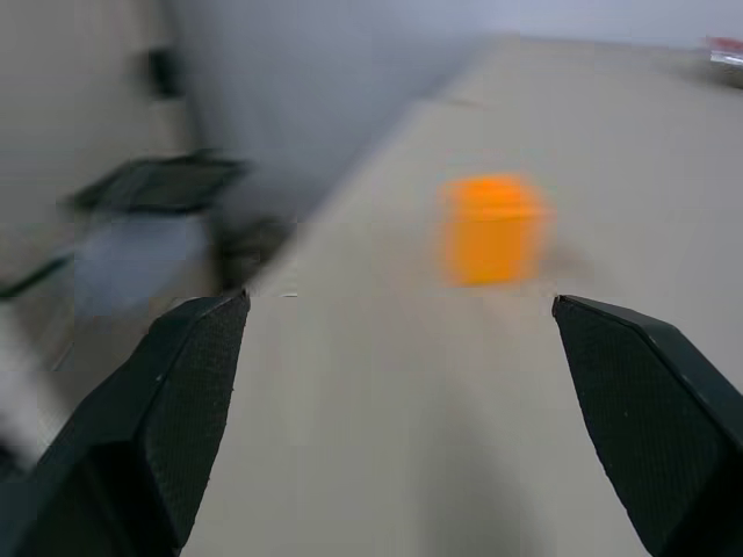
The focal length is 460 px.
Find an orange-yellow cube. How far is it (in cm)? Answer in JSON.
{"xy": [493, 226], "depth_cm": 20.2}
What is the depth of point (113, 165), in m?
0.786
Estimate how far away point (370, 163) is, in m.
0.314
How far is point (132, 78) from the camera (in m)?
0.793
